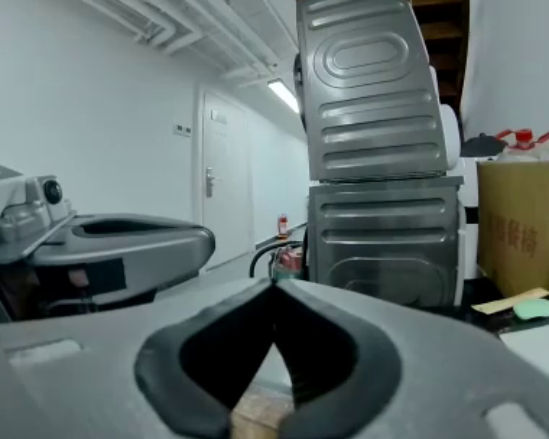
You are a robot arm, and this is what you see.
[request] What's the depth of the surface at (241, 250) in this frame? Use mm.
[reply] Around 2998mm
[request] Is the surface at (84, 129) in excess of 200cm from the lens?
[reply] Nope
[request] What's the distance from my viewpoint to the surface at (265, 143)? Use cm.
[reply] Around 335.7cm
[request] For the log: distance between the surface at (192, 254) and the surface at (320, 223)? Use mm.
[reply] Around 698mm
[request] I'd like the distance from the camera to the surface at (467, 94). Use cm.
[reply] Around 141.0cm
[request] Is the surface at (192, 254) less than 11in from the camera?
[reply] Yep
